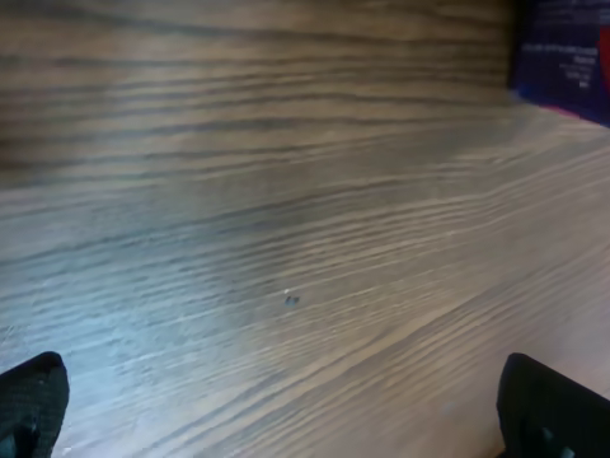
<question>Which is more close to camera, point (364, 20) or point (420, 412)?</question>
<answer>The nearer one is point (364, 20).</answer>
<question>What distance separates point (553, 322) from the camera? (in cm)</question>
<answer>Close to 35.2 centimetres.</answer>
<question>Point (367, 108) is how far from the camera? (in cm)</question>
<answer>I'd estimate 17.7 centimetres.</answer>
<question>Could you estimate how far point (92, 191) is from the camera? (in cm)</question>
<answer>That's 13.1 centimetres.</answer>
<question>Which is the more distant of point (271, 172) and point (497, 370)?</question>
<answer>Looks like point (497, 370).</answer>
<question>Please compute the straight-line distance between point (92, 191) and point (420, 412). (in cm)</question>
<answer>I get 26.3 centimetres.</answer>
